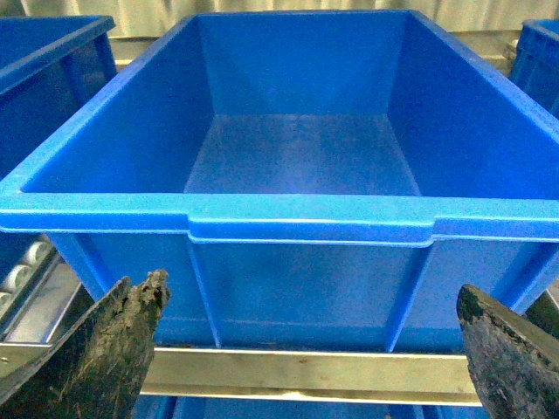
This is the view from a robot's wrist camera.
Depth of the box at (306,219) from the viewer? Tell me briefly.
16.0cm from the camera.

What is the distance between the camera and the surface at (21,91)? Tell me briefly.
Roughly 38.9cm.

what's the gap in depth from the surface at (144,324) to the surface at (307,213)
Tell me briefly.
Approximately 7.5cm.

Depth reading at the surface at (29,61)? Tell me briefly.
Approximately 39.0cm.

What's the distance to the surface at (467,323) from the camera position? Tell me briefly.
Close to 9.2cm.

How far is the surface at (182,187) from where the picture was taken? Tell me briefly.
Roughly 46.3cm from the viewpoint.

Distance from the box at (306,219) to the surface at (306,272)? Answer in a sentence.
That's roughly 5.8cm.

